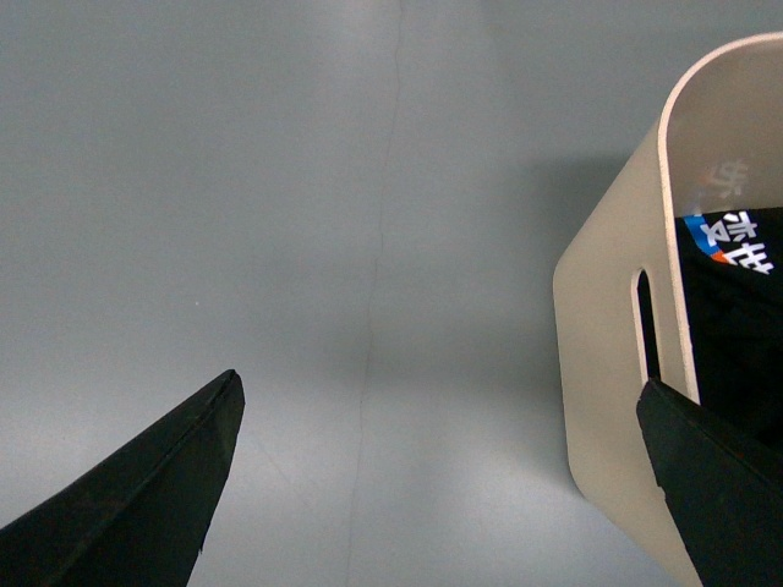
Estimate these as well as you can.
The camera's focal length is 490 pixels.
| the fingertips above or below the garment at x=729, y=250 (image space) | below |
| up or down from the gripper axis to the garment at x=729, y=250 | down |
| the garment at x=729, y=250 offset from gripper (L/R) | right: 23.7 cm |
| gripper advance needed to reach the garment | 24.5 cm |
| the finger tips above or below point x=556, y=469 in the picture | above |
